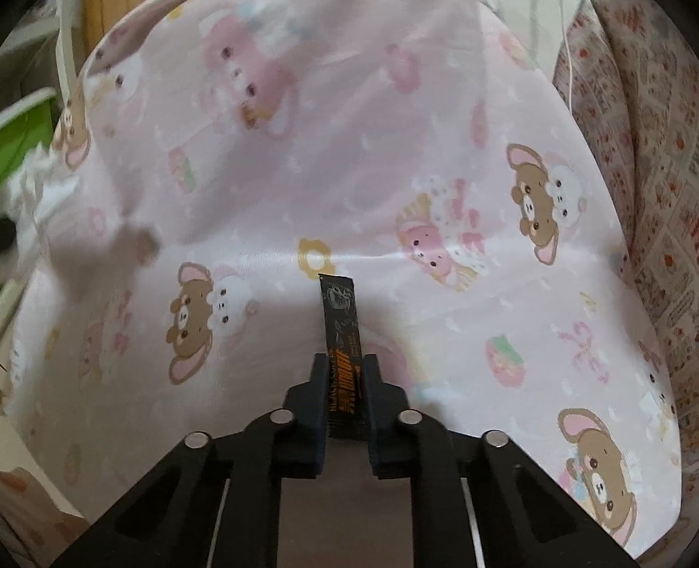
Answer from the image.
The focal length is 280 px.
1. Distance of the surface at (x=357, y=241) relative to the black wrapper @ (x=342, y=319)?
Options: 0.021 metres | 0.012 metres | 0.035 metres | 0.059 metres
0.059 metres
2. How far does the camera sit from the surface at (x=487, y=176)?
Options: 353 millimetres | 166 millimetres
166 millimetres
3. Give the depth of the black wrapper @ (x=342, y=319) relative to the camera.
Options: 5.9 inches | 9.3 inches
5.9 inches
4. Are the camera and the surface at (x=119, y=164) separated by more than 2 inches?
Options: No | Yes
Yes
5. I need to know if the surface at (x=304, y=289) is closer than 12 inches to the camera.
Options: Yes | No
Yes
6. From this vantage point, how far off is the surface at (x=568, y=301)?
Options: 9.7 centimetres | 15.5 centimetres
15.5 centimetres
